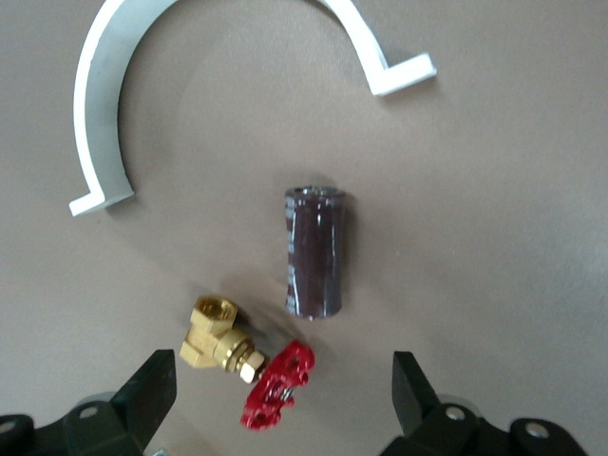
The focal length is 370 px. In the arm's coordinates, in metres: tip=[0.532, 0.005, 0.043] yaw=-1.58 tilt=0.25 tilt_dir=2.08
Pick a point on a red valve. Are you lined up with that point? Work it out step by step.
Red valve: at (286, 372)
Where the gripper would land: (297, 342)
Offset right in the image: about -0.003 m
Offset up in the image: about -0.010 m
Image right, in the arm's axes = (cos(yaw), sin(yaw)) = (cos(-1.58), sin(-1.58)) = (-0.009, -1.000)
Image up, in the arm's axes = (-sin(yaw), cos(yaw)) = (1.000, -0.009)
Move = offset right * image right + offset up * image up = -0.003 * (-0.009, -1.000) + (-0.010) * (1.000, -0.009) = (-0.010, 0.003) m
Target = tip + move = (0.532, 0.005) + (-0.010, 0.003) = (0.522, 0.008) m
Length of the move = sqrt((-0.010)^2 + 0.003^2) = 0.010 m
Lined up (within 0.02 m)? 0.010 < 0.02, so yes
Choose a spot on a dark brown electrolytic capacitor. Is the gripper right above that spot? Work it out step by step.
Dark brown electrolytic capacitor: at (313, 208)
Where the gripper would land: (297, 342)
Offset right in the image: about 0.011 m
Offset up in the image: about 0.070 m
Image right, in the arm's axes = (cos(yaw), sin(yaw)) = (cos(-1.58), sin(-1.58)) = (-0.009, -1.000)
Image up, in the arm's axes = (-sin(yaw), cos(yaw)) = (1.000, -0.009)
Move = offset right * image right + offset up * image up = 0.011 * (-0.009, -1.000) + 0.070 * (1.000, -0.009) = (0.070, -0.012) m
Target = tip + move = (0.532, 0.005) + (0.070, -0.012) = (0.602, -0.007) m
Length of the move = sqrt(0.070^2 + (-0.012)^2) = 0.071 m
Lined up (within 0.02 m)? 0.071 >= 0.02, so no
